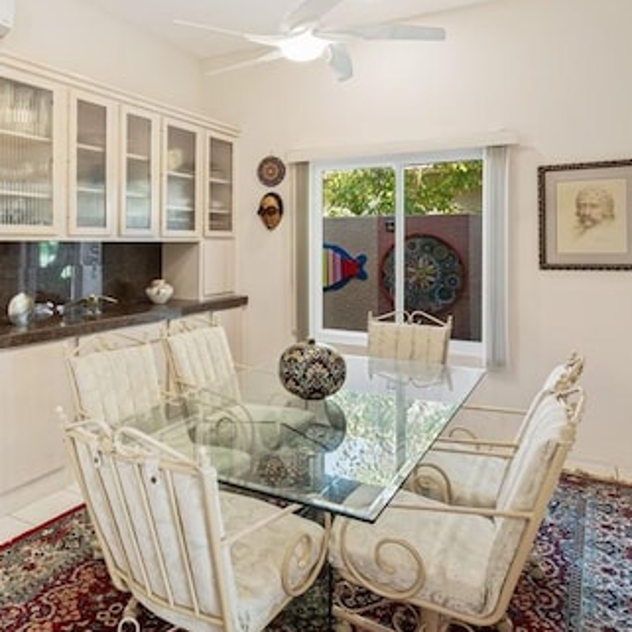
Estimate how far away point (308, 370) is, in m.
2.494
